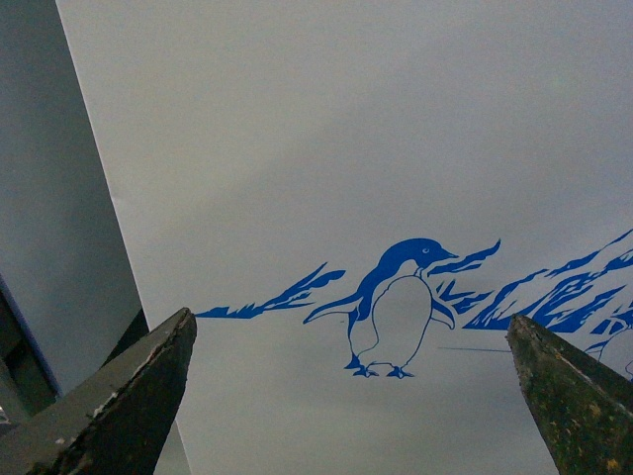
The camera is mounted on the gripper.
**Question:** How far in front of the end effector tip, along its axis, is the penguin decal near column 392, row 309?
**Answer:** 13.6cm

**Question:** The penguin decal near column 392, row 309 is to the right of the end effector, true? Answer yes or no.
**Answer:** yes

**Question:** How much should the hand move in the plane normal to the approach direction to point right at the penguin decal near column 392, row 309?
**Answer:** 4.4cm to the right, 10.7cm down

